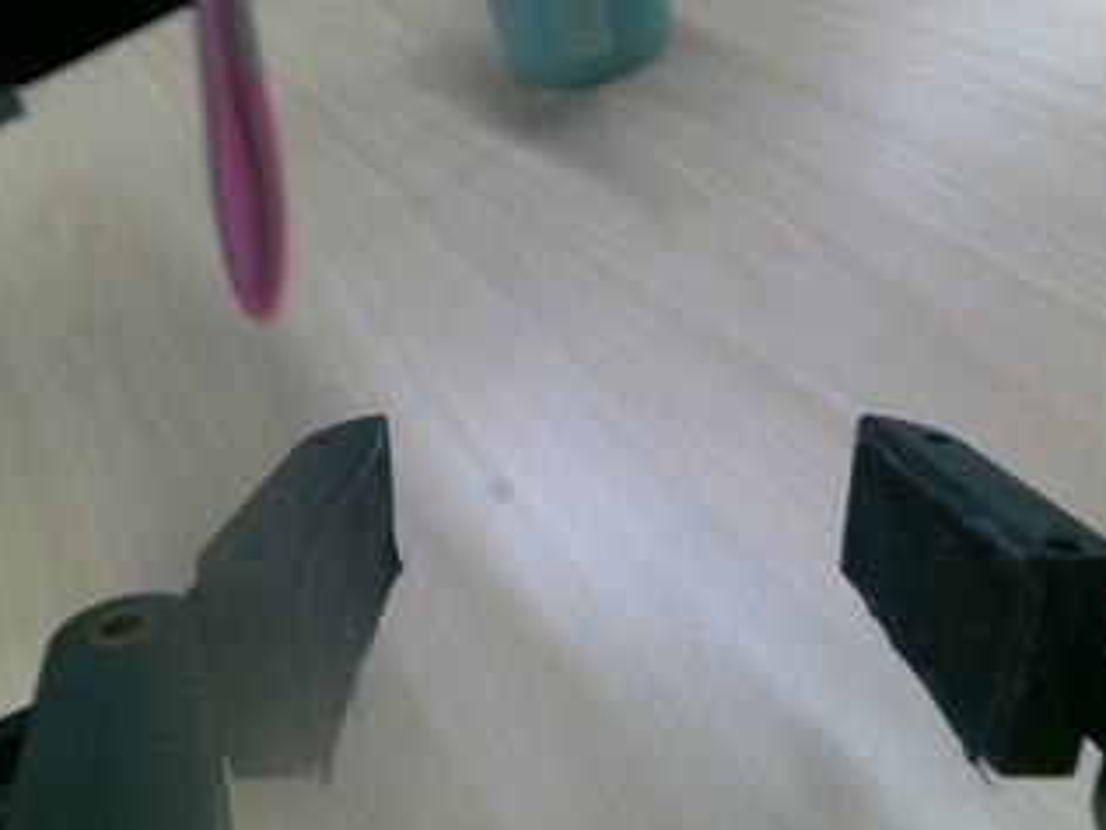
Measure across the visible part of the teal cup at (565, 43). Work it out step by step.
Physical span ~ 6.3 cm
Edges: (502, 43), (663, 43)
Span in the image = 663 - 502 = 161 px
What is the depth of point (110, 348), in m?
0.264
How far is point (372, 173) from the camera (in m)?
0.294
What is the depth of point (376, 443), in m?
0.096
